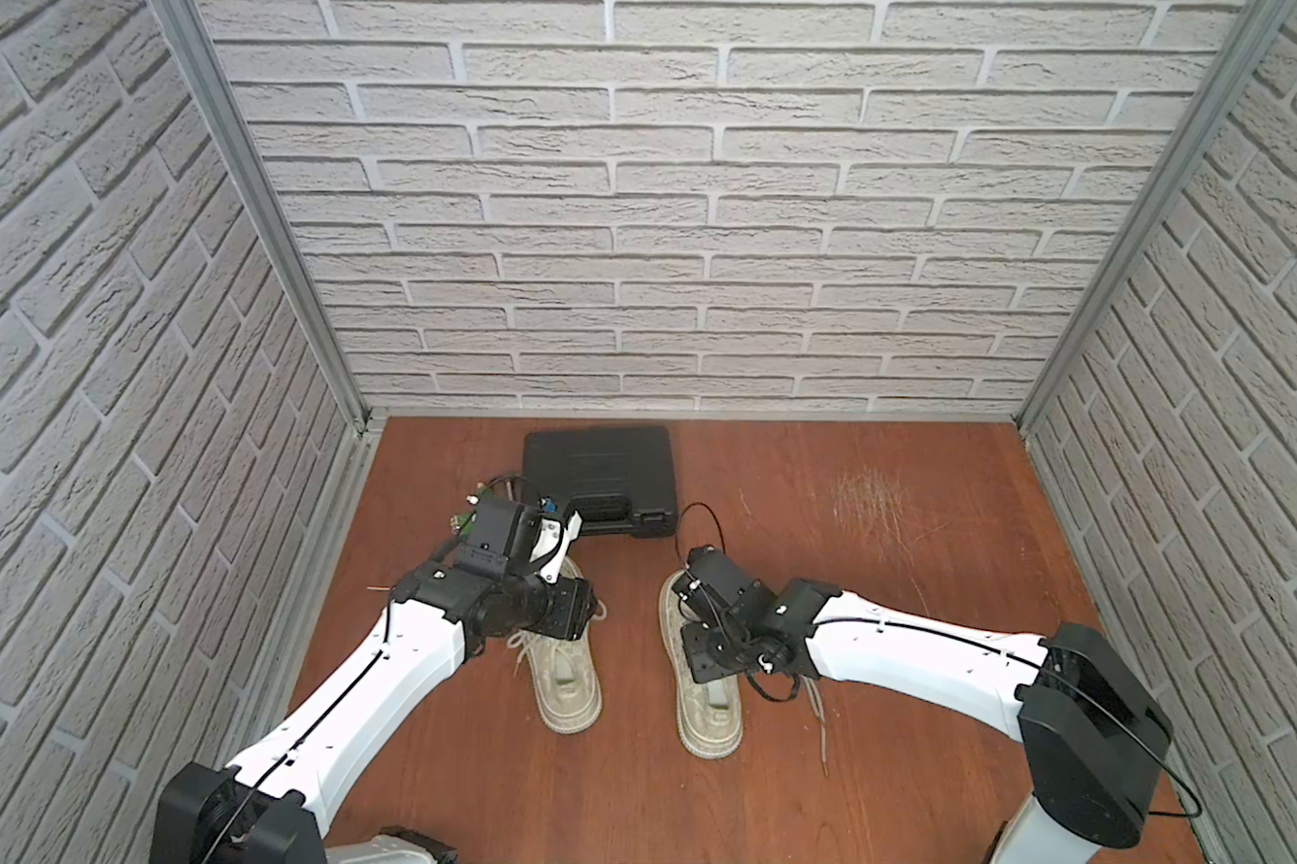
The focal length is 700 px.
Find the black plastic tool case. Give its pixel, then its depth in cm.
(612, 475), 110.1 cm
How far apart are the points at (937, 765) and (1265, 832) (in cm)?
34.6
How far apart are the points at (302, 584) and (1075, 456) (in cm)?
123.7
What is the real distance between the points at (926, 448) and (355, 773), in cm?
101.5
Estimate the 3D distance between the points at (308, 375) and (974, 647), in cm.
102.8
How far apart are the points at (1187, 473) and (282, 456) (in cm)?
123.6
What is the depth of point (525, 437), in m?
1.133
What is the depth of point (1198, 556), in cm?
87.7
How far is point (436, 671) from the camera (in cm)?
54.9
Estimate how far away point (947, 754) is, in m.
0.872
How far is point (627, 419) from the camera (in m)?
1.247
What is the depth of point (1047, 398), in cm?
119.9
